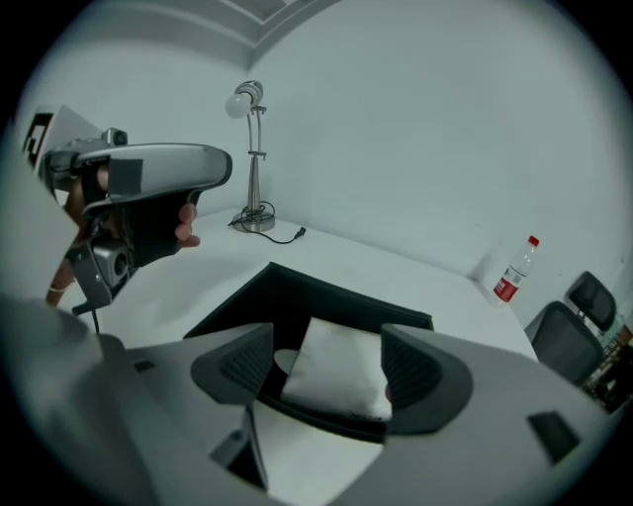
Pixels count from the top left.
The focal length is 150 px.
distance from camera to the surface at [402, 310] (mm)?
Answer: 143 mm
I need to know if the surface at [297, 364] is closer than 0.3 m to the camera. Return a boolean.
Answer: True
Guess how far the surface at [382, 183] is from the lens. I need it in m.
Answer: 0.414 m
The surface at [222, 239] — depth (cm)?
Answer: 40.1 cm
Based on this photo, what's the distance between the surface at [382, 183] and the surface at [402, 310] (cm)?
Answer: 39.7 cm
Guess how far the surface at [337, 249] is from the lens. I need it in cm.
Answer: 43.9 cm
